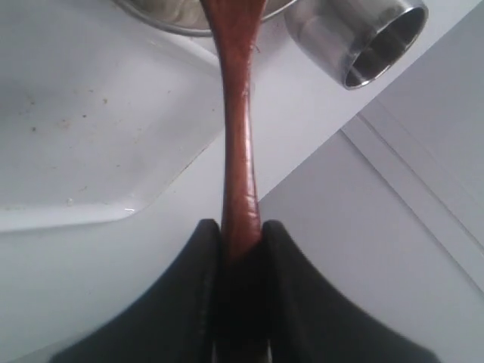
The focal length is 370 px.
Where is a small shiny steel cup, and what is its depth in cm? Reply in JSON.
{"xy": [355, 39], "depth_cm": 24.0}
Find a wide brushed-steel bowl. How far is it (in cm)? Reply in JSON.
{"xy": [162, 14], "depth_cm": 14.4}
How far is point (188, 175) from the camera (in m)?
0.407
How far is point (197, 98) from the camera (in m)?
0.312
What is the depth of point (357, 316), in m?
0.070
